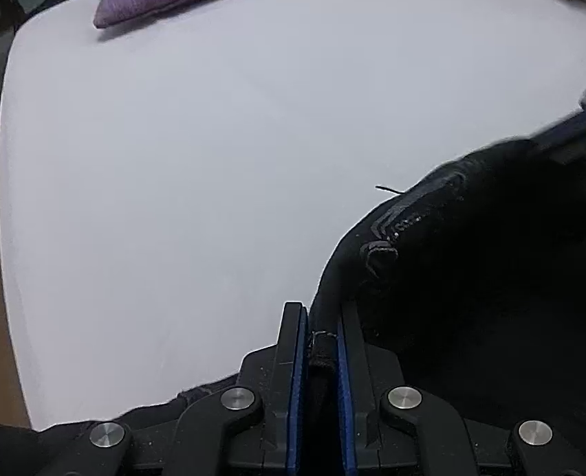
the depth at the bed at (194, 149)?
about 0.415 meters
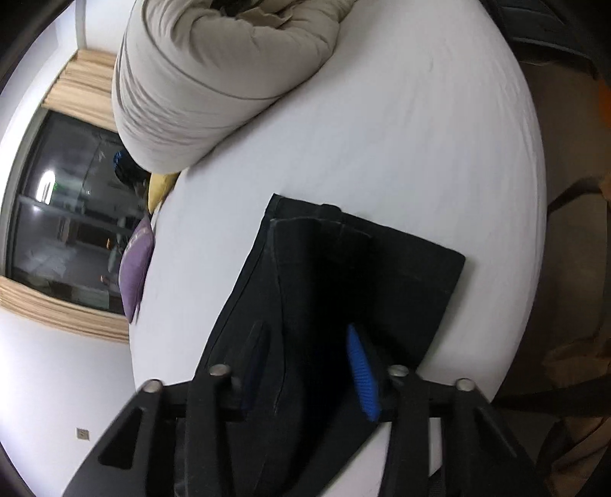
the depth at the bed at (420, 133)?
about 0.138 meters
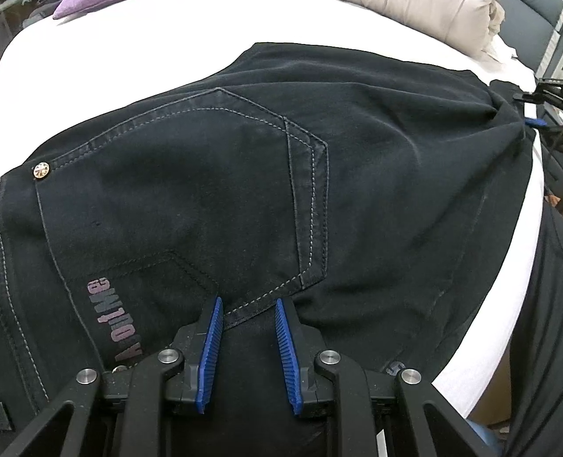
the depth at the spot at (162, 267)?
about 0.112 meters
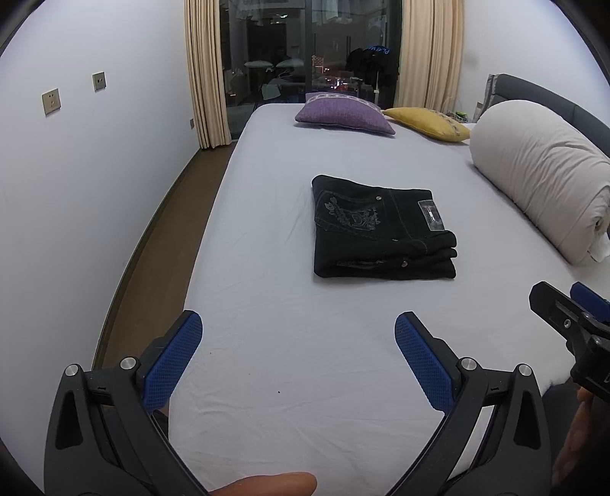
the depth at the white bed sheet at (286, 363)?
about 0.254 meters
